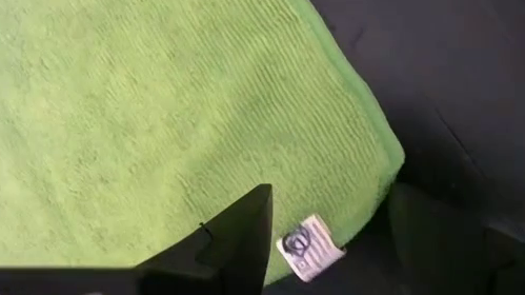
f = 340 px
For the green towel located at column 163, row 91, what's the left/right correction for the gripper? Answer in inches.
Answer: 2.7 to the left
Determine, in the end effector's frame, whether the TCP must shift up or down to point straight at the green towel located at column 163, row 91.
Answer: up
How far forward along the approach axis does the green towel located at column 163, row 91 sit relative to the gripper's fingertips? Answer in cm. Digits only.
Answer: 5.0
